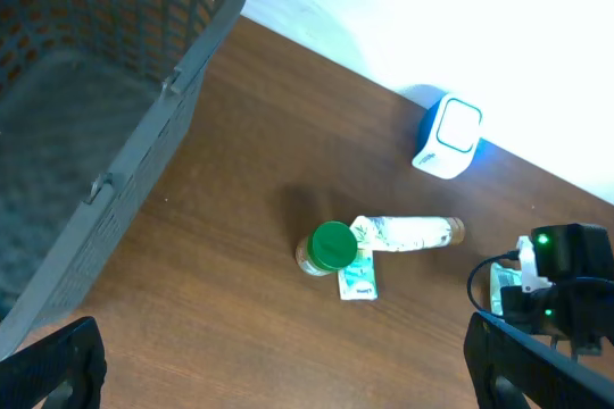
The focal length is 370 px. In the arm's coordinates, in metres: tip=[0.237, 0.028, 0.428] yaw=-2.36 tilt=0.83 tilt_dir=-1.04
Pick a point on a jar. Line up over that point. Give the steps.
Jar: at (326, 249)
Going straight down, the gripper lands at: (198, 334)
Offset right in the image ≈ 0.157 m
Offset up in the image ≈ 0.111 m
Image right, in the arm's axes = (cos(yaw), sin(yaw)) = (cos(-2.36), sin(-2.36)) = (-0.710, -0.704)
Image up, in the arm's axes = (-sin(yaw), cos(yaw)) = (0.704, -0.710)
Move = offset right × image right + offset up × image up = 0.157 × (-0.710, -0.704) + 0.111 × (0.704, -0.710) = (-0.033, -0.189) m
Target = tip + move = (0.237, 0.028) + (-0.033, -0.189) = (0.204, -0.161) m
Length of the move = √((-0.033)² + (-0.189)²) = 0.192 m
Lined up already (within 0.02 m)? 0.192 ≥ 0.02, so no
